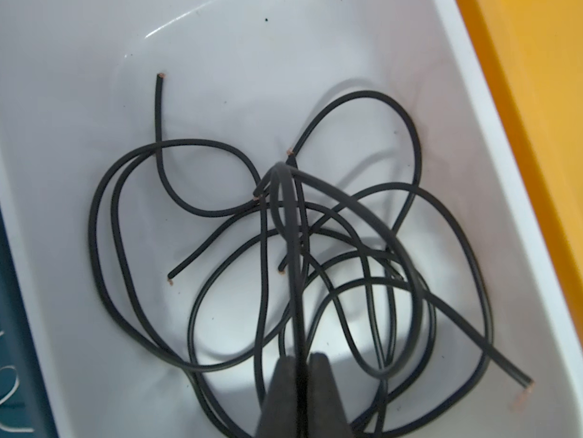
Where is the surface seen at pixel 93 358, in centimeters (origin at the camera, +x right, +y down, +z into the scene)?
(-7.6, 5.0, 12.8)

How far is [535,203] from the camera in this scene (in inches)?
3.70

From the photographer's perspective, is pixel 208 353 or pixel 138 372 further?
pixel 208 353

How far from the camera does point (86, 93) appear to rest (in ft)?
0.507

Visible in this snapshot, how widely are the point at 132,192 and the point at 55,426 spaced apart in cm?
9.4

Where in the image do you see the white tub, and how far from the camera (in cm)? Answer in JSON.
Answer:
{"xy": [41, 62], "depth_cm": 13.4}

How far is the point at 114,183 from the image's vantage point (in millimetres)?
158

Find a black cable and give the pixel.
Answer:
(293, 259)

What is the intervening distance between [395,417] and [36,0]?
230 mm

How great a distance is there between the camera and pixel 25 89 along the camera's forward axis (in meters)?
0.128

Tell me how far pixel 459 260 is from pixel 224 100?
0.133m

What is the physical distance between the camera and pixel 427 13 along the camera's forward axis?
9.6 centimetres

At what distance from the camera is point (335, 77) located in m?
0.155

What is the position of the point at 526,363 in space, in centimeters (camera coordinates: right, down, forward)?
(7.8, 4.4, 10.8)

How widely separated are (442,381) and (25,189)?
0.187m

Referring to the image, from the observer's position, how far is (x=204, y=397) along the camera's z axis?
0.557 ft

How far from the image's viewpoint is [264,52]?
0.161 m
